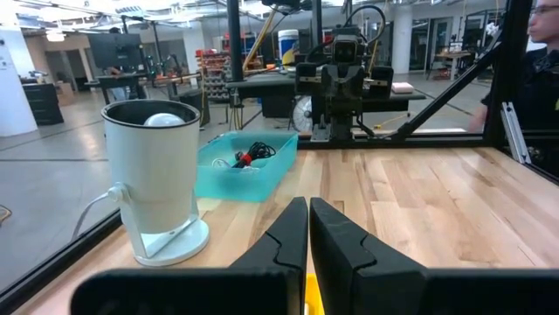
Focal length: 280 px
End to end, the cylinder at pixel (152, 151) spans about 16.2 cm.
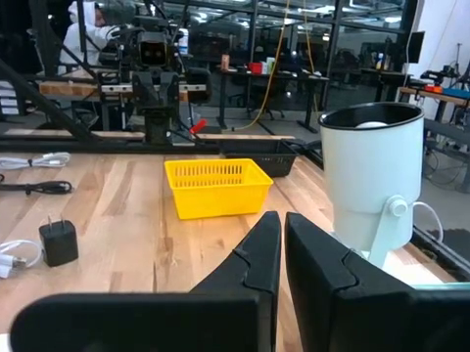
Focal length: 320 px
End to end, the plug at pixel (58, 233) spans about 4.8 cm.
